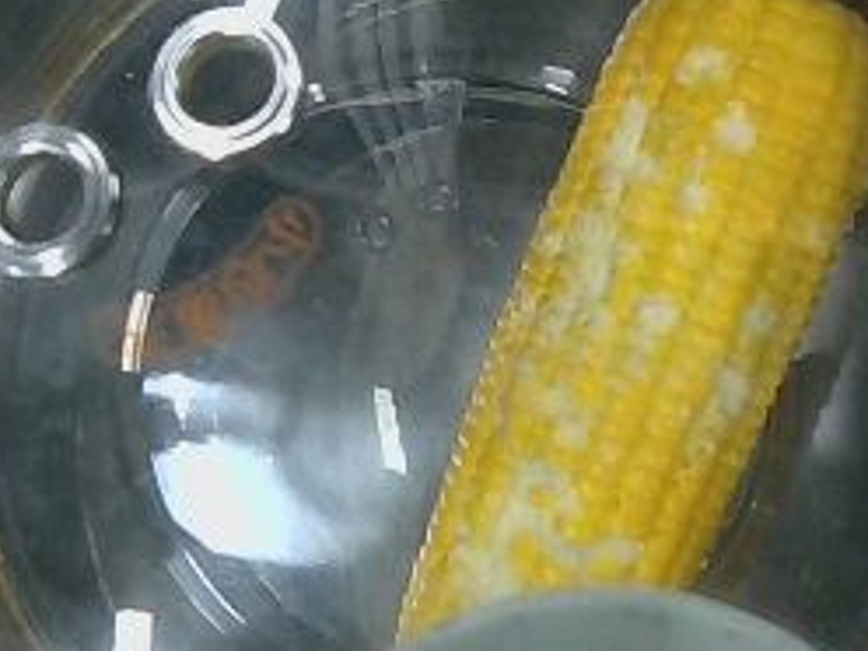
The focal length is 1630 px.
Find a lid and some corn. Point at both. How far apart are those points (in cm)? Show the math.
Lid: pixel (12, 414), depth ~ 26.4 cm
Corn: pixel (722, 166), depth ~ 26.3 cm
Gap in the image plane ~ 12.2 cm
Depth gap = 26.4 - 26.3 = 0.1 cm
Distance = sqrt(gap in the image plane**2 + depth gap**2) = sqrt(12.2**2 + 0.1**2) = 12.2 cm
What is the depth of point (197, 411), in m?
0.282
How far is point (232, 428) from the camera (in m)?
0.284
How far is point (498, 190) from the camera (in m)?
0.285
